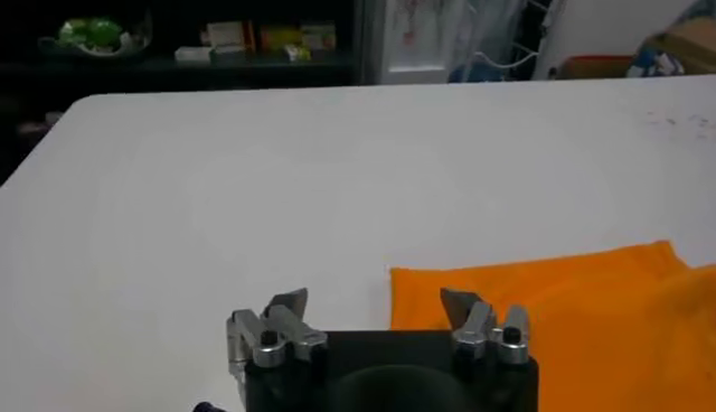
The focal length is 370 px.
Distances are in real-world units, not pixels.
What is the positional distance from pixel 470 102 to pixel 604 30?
192.1 cm

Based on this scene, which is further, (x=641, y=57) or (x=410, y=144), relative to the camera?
(x=641, y=57)

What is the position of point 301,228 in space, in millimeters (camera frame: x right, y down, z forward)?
(-57, 19, 351)

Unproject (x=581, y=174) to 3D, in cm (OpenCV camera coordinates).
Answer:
(26.3, -4.2, 43.6)

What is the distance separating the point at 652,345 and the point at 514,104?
391mm

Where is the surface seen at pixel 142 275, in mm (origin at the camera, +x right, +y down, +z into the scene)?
(-183, 56, 305)

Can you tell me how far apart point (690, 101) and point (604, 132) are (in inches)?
8.73

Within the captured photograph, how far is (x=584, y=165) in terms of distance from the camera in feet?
1.48

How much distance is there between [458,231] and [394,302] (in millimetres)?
111

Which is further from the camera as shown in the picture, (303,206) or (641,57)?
(641,57)

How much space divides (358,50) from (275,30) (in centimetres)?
35.4

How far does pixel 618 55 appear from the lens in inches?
79.73

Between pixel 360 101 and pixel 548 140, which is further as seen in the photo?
pixel 360 101

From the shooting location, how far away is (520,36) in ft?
5.72

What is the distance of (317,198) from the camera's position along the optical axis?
1.262 ft

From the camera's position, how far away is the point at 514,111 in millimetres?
542

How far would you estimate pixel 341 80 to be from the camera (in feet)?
5.10

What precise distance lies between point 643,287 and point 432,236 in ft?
0.58

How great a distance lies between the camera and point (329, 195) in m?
0.39

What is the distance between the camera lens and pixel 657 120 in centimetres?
54.2

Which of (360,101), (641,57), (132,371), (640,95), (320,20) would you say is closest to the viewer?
(132,371)

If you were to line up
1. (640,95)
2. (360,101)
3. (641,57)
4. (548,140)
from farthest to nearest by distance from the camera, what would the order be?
(641,57), (640,95), (360,101), (548,140)

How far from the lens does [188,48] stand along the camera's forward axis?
1.43 m
